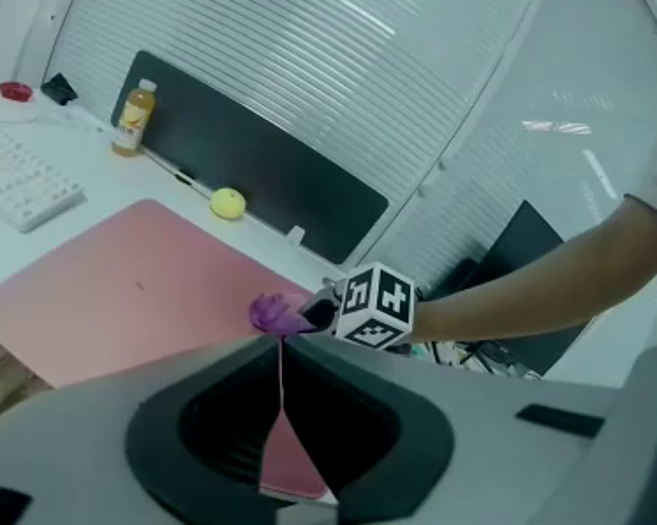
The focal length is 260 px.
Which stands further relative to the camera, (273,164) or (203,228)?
(273,164)

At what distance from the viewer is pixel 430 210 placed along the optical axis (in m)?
0.751

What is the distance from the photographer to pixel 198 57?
0.501 meters

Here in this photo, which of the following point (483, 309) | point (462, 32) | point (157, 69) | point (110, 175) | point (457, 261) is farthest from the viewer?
point (457, 261)

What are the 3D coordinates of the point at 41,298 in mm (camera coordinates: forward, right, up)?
(201, -314, -60)

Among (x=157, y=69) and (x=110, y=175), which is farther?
(x=157, y=69)

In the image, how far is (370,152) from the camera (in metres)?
0.664

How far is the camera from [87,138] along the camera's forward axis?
44.7 cm

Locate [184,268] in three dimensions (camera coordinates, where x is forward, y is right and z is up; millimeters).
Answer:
(403, -236, -17)

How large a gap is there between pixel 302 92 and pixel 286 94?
4.1cm

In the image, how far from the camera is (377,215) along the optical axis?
2.362 ft

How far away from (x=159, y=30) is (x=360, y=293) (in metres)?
0.810

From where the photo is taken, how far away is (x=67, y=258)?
256 mm

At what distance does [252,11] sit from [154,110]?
37.3cm

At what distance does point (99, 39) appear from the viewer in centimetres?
42.0

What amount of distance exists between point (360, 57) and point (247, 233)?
531mm

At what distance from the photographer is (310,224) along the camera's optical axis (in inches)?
28.36

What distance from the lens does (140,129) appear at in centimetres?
48.7

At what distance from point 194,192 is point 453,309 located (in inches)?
24.42

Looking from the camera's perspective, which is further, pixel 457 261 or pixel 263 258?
pixel 457 261

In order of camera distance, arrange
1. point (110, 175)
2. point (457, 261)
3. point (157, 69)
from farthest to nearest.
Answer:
point (457, 261)
point (157, 69)
point (110, 175)

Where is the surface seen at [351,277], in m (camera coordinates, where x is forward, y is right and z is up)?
(0.360, 0.030, -0.020)

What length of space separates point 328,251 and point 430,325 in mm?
452
